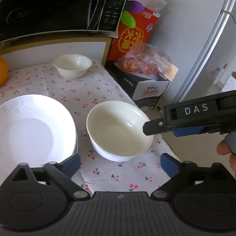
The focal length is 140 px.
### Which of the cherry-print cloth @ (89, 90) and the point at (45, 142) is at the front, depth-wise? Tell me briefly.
The point at (45, 142) sits closer.

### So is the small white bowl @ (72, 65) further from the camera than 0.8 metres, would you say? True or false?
False

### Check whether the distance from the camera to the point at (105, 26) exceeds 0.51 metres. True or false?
False

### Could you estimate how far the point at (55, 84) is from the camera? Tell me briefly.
0.34 metres or so.

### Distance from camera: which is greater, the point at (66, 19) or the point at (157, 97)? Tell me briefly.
The point at (157, 97) is further.

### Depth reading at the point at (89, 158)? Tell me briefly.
About 0.23 metres.

